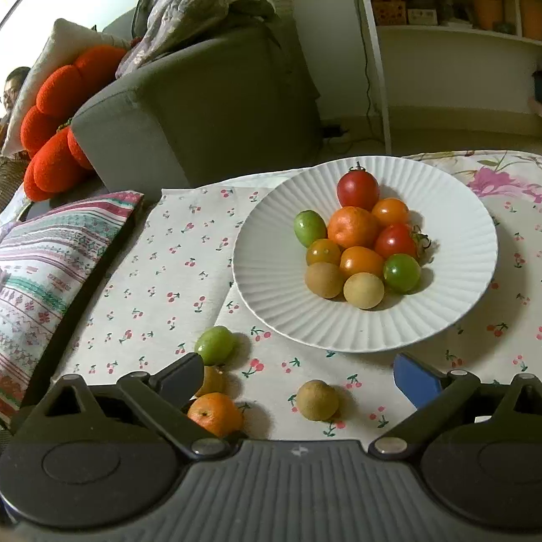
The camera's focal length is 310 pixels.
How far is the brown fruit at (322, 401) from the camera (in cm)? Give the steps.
True span ≈ 3.0 cm
Edge pixels: (295, 397), (341, 404)
Span in the image = sqrt((341 - 295)^2 + (404 - 397)^2) = 47 px
Distance from the camera = focal length * true span / span in the image = 310 * 3.0 / 47 = 19.8 cm
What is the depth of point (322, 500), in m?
0.042
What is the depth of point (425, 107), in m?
0.979
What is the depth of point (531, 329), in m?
0.189
